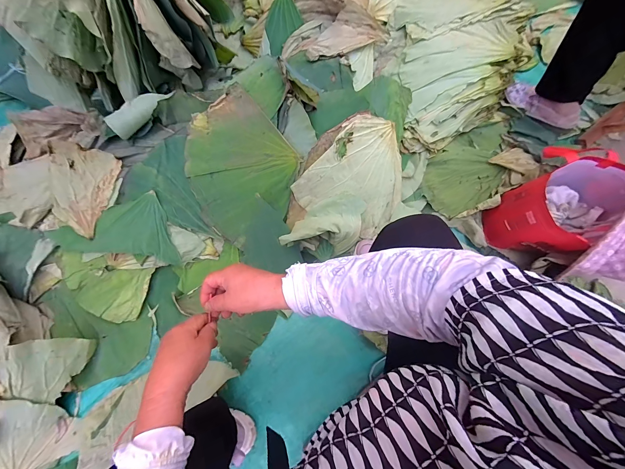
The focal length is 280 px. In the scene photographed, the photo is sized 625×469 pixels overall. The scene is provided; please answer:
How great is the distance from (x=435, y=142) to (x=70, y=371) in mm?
1115

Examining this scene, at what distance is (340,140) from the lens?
678 mm

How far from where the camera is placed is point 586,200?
70.9 cm

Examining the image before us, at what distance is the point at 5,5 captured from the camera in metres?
0.561

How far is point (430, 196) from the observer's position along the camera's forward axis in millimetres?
804

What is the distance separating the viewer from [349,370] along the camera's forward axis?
2.322ft

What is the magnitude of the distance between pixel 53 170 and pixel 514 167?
3.994 ft

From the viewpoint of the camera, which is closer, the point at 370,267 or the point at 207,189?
the point at 370,267

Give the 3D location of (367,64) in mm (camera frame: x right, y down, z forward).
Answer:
(178, -552, 914)

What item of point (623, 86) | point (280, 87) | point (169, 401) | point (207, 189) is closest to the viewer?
point (169, 401)

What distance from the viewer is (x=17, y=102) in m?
0.913

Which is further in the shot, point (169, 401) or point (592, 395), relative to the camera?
point (169, 401)

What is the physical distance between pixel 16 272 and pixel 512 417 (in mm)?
1003

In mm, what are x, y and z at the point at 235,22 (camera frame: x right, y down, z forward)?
(-277, -758, 1006)

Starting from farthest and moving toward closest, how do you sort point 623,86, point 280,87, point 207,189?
1. point 623,86
2. point 207,189
3. point 280,87

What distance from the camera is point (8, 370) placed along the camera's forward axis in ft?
1.951

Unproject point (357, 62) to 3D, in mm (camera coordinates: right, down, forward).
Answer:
(142, -545, 889)

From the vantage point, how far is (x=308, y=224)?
705 mm

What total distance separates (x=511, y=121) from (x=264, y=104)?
78.9 centimetres

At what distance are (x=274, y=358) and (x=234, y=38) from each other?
1.070 meters

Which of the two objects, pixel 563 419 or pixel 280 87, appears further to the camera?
pixel 280 87

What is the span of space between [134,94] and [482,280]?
0.919 meters

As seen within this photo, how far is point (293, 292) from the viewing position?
1.070ft
